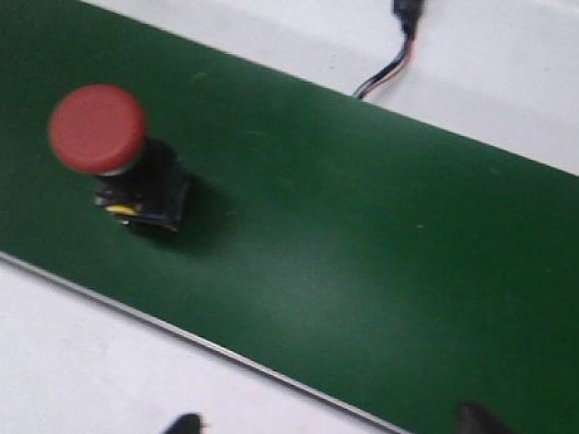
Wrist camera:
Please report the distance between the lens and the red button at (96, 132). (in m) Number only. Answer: 0.241
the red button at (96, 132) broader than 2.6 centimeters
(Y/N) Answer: Y
